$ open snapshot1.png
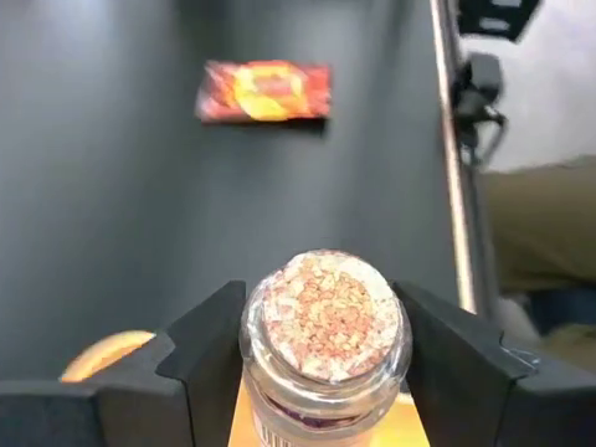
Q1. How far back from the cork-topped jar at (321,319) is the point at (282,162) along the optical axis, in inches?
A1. About 10.9 in

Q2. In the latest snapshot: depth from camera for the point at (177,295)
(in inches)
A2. About 11.4 in

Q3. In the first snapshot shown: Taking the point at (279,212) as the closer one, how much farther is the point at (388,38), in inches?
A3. About 5.1 in

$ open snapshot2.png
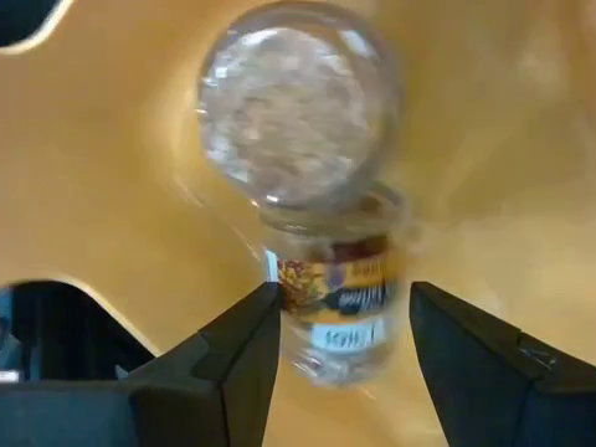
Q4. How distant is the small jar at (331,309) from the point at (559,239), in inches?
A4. About 3.2 in

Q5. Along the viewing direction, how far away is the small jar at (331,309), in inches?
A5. About 4.3 in

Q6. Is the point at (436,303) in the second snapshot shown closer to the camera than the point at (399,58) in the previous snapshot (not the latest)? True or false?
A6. True

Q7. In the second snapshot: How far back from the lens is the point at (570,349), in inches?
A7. About 5.7 in

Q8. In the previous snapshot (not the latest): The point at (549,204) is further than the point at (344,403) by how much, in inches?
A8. About 20.6 in

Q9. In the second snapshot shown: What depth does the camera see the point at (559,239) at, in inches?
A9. About 5.1 in

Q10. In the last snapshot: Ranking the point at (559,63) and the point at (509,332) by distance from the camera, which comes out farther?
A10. The point at (559,63)

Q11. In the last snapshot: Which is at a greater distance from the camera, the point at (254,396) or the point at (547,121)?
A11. The point at (547,121)

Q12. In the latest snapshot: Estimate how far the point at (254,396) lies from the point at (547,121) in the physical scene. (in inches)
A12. About 4.3 in

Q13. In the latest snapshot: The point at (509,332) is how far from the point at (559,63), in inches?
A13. About 3.2 in

